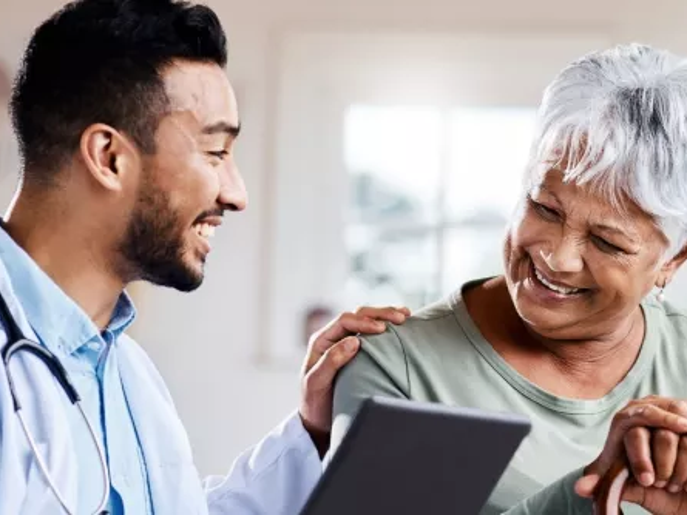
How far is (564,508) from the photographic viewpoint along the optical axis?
1.44 metres

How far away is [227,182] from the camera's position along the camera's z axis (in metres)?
1.58

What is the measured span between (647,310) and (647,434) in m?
0.45

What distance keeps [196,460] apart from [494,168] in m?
1.32

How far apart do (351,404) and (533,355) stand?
265mm

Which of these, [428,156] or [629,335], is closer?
[629,335]

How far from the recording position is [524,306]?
65.3 inches

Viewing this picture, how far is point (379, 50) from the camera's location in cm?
427

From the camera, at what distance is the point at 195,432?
4298mm

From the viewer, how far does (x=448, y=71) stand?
168 inches

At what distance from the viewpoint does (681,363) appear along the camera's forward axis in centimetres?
177

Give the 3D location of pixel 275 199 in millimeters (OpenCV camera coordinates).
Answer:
(-213, -182, 4260)

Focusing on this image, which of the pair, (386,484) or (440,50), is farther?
(440,50)

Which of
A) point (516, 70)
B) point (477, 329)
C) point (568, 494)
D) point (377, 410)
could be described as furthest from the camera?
point (516, 70)

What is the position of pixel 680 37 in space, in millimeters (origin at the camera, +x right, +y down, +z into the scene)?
(1045, -683, 4205)

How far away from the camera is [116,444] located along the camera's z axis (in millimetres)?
1546

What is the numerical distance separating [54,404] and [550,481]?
0.60m

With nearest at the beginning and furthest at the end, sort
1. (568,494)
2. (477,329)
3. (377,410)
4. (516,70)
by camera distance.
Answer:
(377,410) → (568,494) → (477,329) → (516,70)

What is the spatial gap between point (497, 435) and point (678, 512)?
397 millimetres

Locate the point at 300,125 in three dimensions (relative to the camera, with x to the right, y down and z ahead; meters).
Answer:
(-0.14, -0.42, 4.28)

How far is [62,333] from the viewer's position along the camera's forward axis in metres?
1.48

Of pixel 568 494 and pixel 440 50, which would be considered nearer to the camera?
pixel 568 494

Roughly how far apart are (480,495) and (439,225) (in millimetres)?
3125
